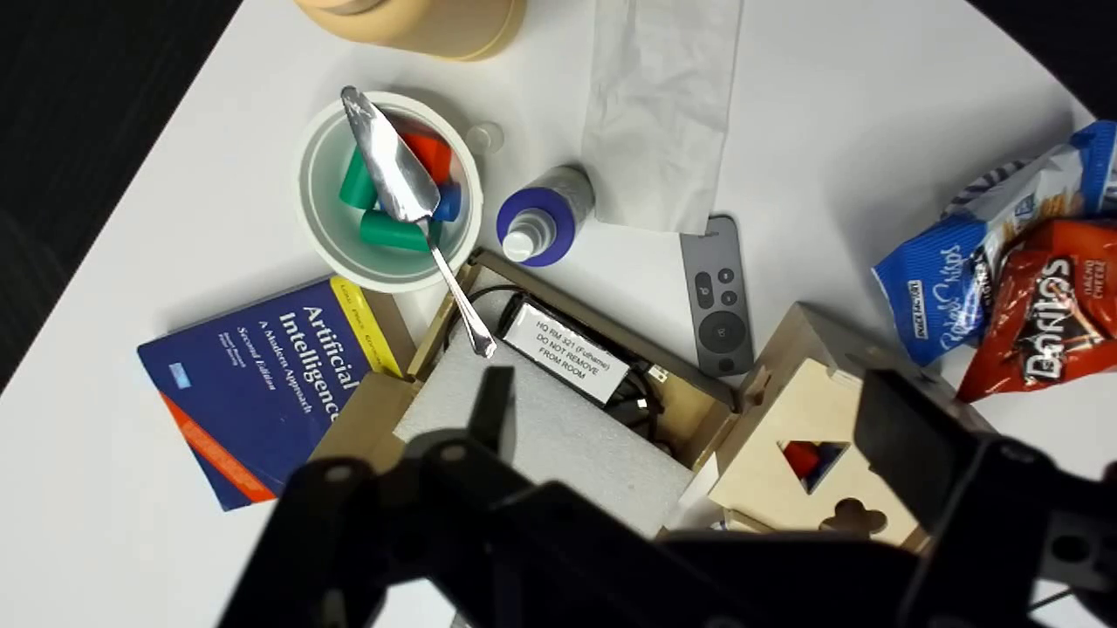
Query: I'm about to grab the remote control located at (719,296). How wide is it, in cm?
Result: 4.6
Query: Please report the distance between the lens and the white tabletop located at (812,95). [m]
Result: 0.479
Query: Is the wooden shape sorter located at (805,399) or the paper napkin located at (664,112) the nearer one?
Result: wooden shape sorter
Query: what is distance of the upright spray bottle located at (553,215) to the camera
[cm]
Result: 39.7
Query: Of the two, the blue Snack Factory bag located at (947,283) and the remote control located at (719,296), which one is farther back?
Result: remote control
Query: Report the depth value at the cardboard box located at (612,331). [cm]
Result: 54.2
